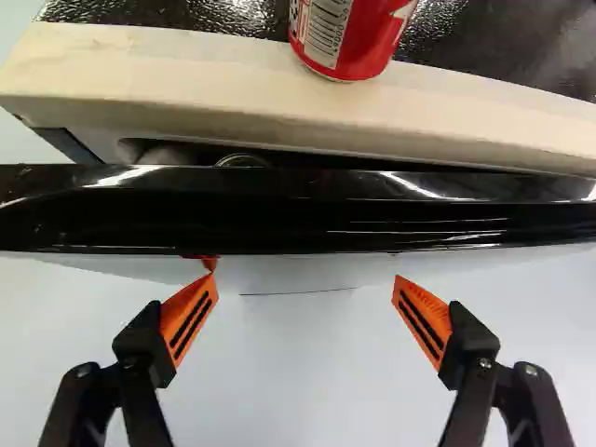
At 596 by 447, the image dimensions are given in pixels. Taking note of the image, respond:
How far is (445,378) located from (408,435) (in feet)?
3.20

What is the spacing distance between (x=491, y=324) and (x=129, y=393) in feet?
4.14

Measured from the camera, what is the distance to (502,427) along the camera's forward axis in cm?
82.4

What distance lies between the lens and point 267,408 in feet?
2.44

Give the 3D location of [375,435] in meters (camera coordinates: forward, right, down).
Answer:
(0.768, 0.240, 0.710)

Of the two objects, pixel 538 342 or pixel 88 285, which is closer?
pixel 88 285

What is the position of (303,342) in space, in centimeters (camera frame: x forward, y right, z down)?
(82.3, -1.5, 40.4)

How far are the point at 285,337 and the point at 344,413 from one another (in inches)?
12.90

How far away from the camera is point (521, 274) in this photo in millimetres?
1038

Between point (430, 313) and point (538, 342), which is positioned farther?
point (538, 342)

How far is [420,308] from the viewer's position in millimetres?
141

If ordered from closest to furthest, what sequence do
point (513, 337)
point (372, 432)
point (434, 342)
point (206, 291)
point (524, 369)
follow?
point (524, 369) → point (434, 342) → point (206, 291) → point (372, 432) → point (513, 337)

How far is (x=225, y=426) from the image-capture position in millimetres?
708

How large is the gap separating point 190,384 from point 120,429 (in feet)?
0.74

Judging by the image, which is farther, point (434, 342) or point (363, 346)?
point (363, 346)

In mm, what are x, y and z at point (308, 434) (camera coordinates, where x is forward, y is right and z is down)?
(739, 5, 678)

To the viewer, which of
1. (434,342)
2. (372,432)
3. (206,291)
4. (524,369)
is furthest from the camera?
(372,432)

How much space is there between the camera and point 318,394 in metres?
0.78

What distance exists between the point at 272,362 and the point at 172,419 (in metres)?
0.35

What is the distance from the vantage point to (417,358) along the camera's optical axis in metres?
0.87

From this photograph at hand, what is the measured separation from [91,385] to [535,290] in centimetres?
150.5

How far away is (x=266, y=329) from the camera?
2.689 ft

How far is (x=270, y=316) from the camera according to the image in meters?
0.83
